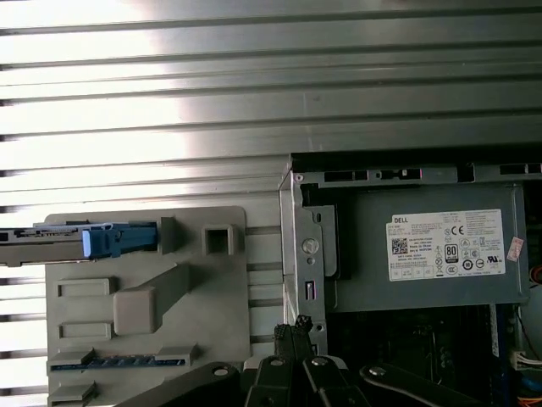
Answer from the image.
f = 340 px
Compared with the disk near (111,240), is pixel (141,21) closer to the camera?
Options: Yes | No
No
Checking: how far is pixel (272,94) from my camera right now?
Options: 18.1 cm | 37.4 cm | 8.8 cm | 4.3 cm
37.4 cm
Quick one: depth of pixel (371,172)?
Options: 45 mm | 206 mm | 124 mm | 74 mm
206 mm
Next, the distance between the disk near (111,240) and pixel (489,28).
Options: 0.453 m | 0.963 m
0.453 m
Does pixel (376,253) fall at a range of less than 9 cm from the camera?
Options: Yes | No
No
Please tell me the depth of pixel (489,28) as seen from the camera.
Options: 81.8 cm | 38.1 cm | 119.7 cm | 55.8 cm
38.1 cm
